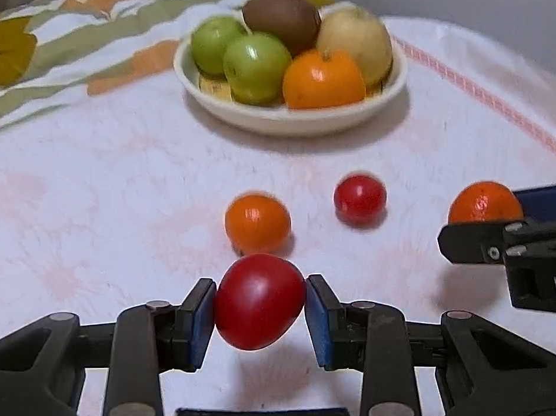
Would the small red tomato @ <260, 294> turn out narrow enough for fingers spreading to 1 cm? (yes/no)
no
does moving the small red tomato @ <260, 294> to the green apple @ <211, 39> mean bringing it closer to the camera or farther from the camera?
farther
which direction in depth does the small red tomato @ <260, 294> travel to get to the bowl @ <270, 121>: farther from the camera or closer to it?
farther
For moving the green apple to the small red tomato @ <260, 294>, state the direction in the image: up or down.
down
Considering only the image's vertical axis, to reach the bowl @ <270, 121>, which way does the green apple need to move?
down
